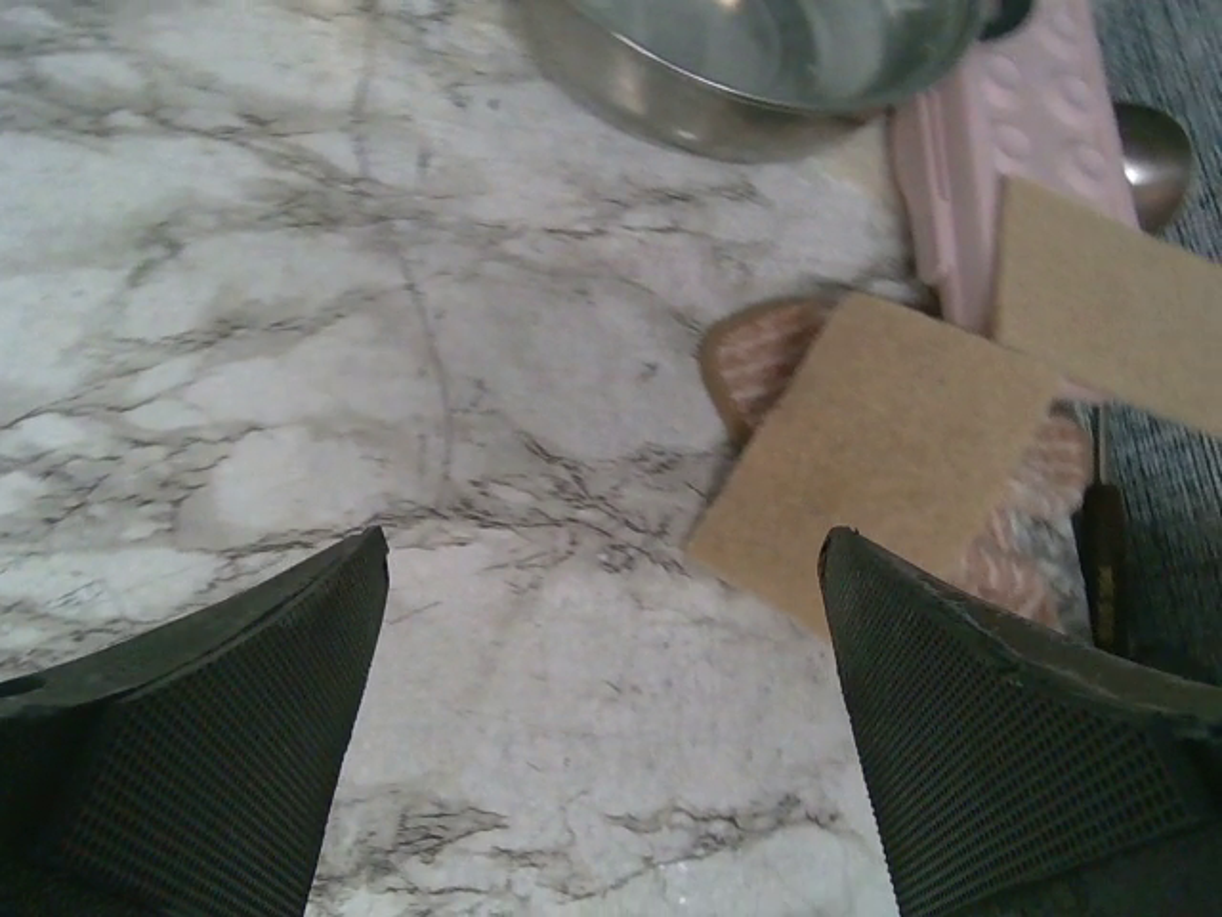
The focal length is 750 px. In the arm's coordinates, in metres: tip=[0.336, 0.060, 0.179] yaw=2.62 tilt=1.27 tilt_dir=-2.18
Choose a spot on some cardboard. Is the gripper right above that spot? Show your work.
Cardboard: pixel (898, 434)
Going straight down, the gripper lands at: (496, 658)
Offset right in the image ≈ 0.160 m
Offset up in the image ≈ 0.091 m
Image right, in the arm's axes = (cos(yaw), sin(yaw)) = (cos(2.62), sin(2.62)) = (-0.867, 0.498)
Image up, in the arm's axes = (-sin(yaw), cos(yaw)) = (-0.498, -0.867)
Move = offset right × image right + offset up × image up = 0.160 × (-0.867, 0.498) + 0.091 × (-0.498, -0.867) = (-0.184, 0.001) m
New position = tip + move = (0.336, 0.060) + (-0.184, 0.001) = (0.152, 0.061) m
Distance to move = √((-0.184)² + 0.001²) = 0.184 m
Lined up (within 0.02 m)? 0.184 ≥ 0.02, so no
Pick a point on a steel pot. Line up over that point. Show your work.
Steel pot: pixel (837, 62)
Going straight down, the gripper lands at: (496, 658)
Offset right in the image ≈ 0.180 m
Offset up in the image ≈ 0.349 m
Image right, in the arm's axes = (cos(yaw), sin(yaw)) = (cos(2.62), sin(2.62)) = (-0.867, 0.498)
Image up, in the arm's axes = (-sin(yaw), cos(yaw)) = (-0.498, -0.867)
Move = offset right × image right + offset up × image up = 0.180 × (-0.867, 0.498) + 0.349 × (-0.498, -0.867) = (-0.330, -0.213) m
New position = tip + move = (0.336, 0.060) + (-0.330, -0.213) = (0.006, -0.153) m
Distance to move = √((-0.330)² + (-0.213)²) = 0.393 m
Lined up before the move (within 0.02 m)? 0.393 ≥ 0.02, so no
